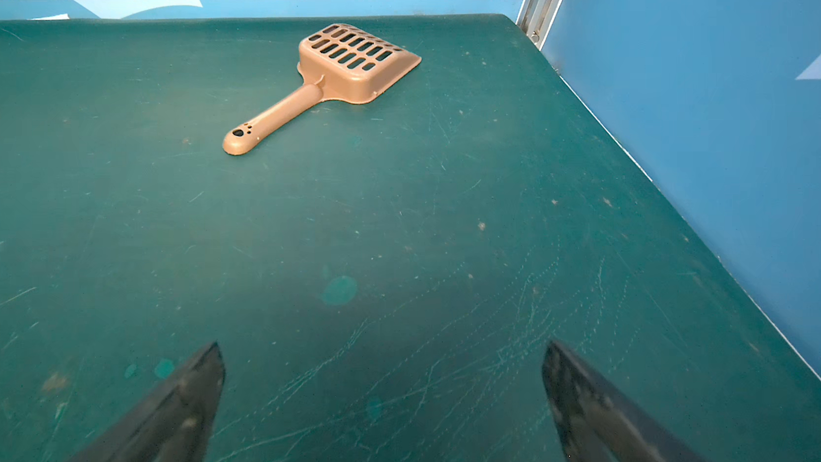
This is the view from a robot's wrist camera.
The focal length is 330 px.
Does reaching the brown slotted scoop mean moving the hand left or right?
(A) right (B) left
Answer: B
Measured only along the gripper's pointing direction, how far away from the fingertips is the brown slotted scoop?
(A) 19.3 inches (B) 10.0 inches
Answer: B
